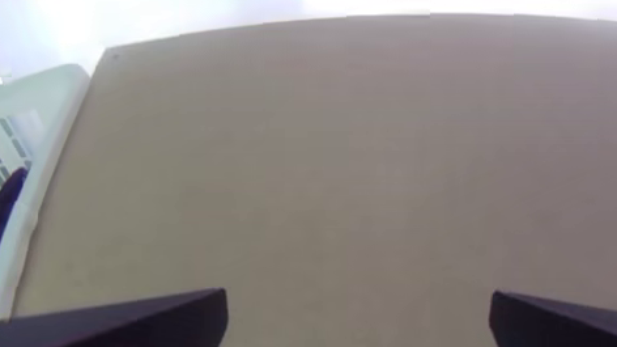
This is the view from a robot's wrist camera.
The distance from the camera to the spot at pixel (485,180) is 33.0 centimeters.
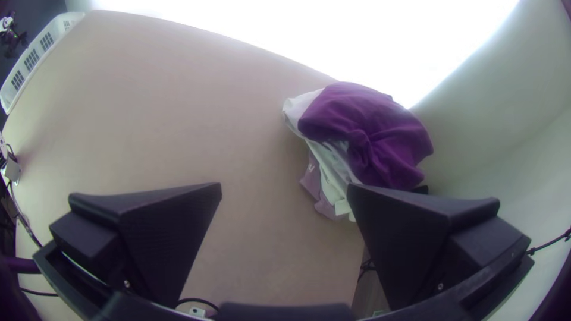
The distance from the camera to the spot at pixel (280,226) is 35.7 centimeters.
